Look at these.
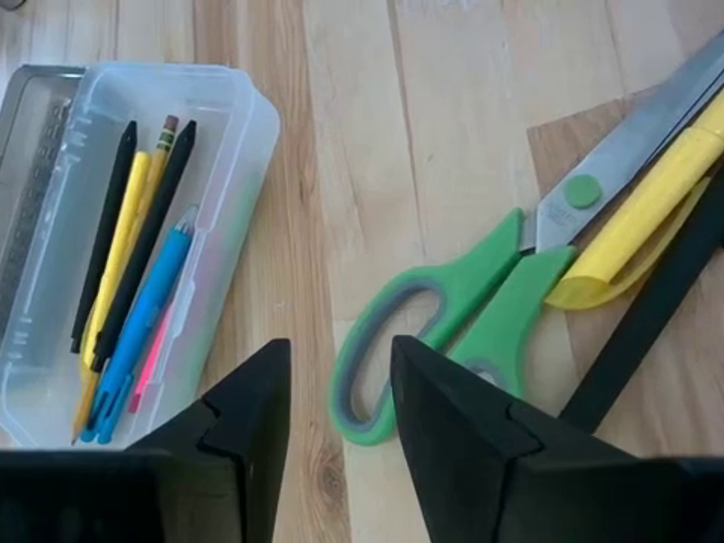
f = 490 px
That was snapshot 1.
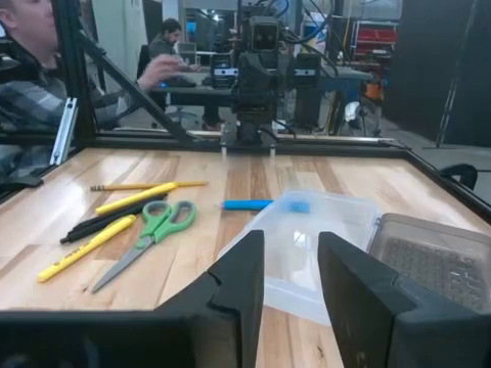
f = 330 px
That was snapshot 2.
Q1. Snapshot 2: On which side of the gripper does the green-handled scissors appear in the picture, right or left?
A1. Left.

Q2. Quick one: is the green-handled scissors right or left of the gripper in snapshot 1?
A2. Right.

